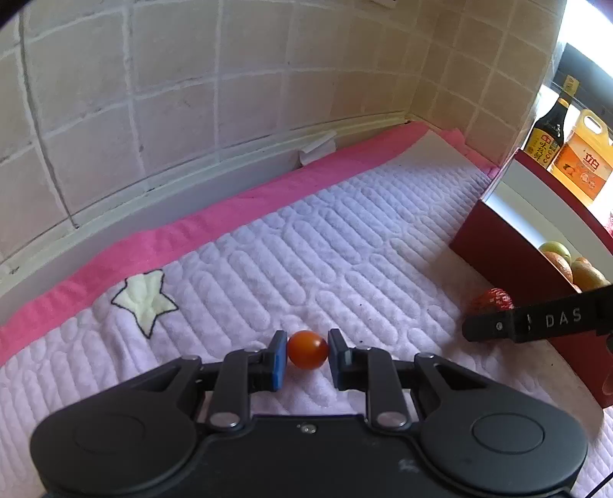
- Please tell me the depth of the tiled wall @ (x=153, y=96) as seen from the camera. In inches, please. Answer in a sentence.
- In camera coordinates, the tiled wall @ (x=153, y=96) has a depth of 6.3 inches.
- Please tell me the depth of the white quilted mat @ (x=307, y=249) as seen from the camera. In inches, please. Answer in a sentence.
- In camera coordinates, the white quilted mat @ (x=307, y=249) has a depth of 8.6 inches.
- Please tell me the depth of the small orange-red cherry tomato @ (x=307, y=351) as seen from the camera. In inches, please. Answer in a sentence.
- In camera coordinates, the small orange-red cherry tomato @ (x=307, y=351) has a depth of 5.3 inches.
